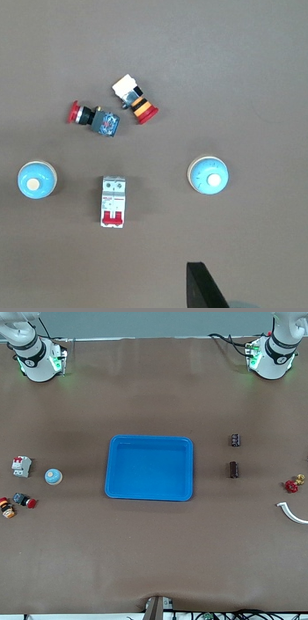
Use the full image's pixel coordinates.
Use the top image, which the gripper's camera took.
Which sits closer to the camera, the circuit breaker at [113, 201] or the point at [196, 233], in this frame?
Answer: circuit breaker at [113, 201]
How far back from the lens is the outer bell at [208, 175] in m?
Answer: 0.554
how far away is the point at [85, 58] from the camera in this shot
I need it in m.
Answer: 0.533
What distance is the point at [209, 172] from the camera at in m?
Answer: 0.554
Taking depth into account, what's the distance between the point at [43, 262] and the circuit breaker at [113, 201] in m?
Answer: 0.193
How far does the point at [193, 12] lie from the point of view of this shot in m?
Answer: 0.539
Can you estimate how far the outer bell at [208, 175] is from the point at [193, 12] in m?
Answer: 0.258
